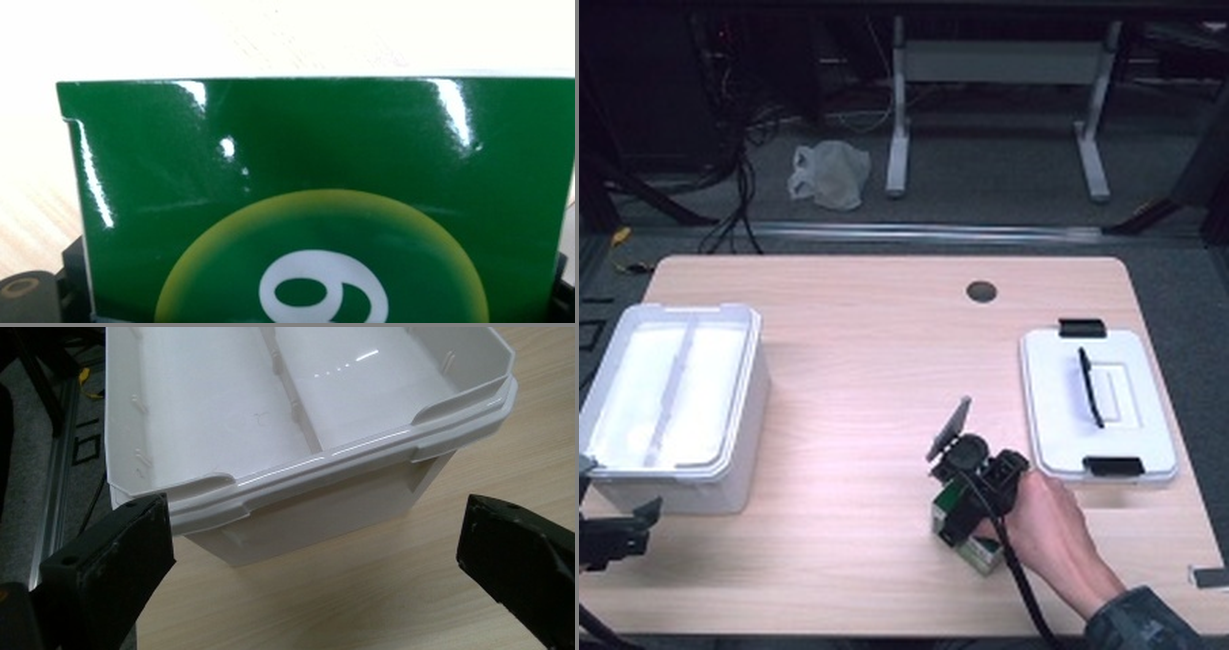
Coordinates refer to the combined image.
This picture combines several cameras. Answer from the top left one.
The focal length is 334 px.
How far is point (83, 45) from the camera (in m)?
0.123
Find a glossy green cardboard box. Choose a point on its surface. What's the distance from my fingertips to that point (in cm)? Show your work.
Where the fingertips would meet: pixel (290, 203), depth ≈ 11.2 cm
Glossy green cardboard box: pixel (323, 222), depth ≈ 4.5 cm
Forward = object depth − fingertip depth = 4.5 − 11.2 = -6.7 cm
Right of the fingertips ≈ -0.1 cm
Down from the fingertips ≈ -0.1 cm
Straight-line distance = √(forward² + right² + down²) = √((-6.7)² + (-0.1)² + (-0.1)²) = 6.7 cm
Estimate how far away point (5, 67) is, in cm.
12.4
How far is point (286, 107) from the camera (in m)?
0.043
